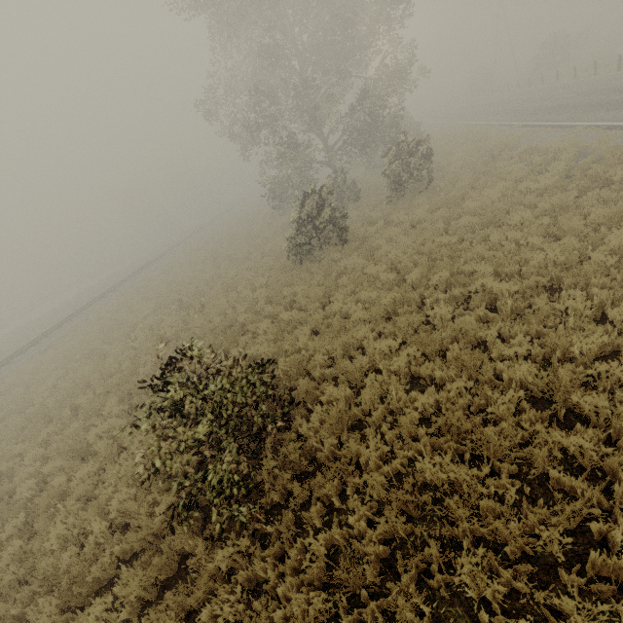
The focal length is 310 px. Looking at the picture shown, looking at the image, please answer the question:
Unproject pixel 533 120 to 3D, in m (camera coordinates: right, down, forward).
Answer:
(14.02, -12.06, 19.64)

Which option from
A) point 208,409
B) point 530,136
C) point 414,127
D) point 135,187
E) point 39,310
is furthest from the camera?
point 135,187

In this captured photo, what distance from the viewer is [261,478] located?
5398mm

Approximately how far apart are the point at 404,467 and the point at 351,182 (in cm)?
1896

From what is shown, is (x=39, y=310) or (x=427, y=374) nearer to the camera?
(x=427, y=374)

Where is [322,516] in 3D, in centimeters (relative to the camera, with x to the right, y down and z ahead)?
(18, 330, 502)

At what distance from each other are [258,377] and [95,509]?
15.5ft

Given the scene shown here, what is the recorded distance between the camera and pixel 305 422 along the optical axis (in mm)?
6301

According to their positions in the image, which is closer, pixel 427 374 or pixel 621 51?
pixel 427 374

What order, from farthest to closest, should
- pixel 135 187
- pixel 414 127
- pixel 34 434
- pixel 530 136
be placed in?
pixel 135 187 > pixel 414 127 > pixel 530 136 > pixel 34 434

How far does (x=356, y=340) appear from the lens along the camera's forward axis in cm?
824

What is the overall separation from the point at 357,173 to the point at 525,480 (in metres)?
30.5

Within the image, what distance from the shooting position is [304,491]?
5172 mm

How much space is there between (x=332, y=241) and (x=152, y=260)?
32.3m

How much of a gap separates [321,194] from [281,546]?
43.3 ft

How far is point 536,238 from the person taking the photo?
816cm

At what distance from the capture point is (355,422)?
6270mm

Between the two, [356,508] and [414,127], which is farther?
[414,127]

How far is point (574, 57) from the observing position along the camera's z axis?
34.9m

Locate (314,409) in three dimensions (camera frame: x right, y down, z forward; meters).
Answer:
(0.07, 2.02, 6.42)

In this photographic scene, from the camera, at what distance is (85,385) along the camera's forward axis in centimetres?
1338
